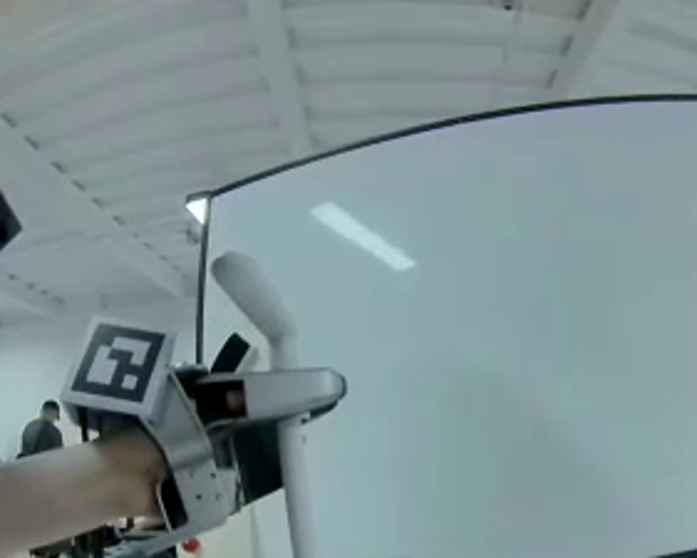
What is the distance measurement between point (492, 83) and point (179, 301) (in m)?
3.62

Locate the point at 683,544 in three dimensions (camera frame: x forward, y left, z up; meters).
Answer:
(0.344, -0.522, -0.392)

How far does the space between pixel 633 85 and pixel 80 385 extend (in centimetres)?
279.5

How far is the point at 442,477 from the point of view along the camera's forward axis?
0.53 meters

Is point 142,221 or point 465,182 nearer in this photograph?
point 465,182

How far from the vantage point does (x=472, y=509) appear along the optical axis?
49.7 cm

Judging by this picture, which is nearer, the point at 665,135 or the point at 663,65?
the point at 665,135

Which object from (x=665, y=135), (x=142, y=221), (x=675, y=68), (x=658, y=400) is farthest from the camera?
(x=142, y=221)

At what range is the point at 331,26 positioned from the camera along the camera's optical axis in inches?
68.61

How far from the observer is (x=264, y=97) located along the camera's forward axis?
2151 millimetres

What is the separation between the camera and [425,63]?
6.357 feet

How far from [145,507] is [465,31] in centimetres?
218.8

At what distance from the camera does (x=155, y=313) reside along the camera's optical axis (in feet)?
13.36

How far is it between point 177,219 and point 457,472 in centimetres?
320.1

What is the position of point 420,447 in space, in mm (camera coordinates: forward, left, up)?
(566, -115, -277)

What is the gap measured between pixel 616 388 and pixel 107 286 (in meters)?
4.78

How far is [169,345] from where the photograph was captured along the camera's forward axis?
0.785 feet

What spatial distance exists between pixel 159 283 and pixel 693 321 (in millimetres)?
4110

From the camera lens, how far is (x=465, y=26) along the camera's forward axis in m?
1.71

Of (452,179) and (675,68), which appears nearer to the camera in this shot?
(452,179)

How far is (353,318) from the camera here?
2.292 feet

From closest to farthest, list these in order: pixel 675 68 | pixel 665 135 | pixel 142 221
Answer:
1. pixel 665 135
2. pixel 675 68
3. pixel 142 221

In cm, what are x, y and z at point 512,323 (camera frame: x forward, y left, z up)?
(58.6, -27.3, -6.8)
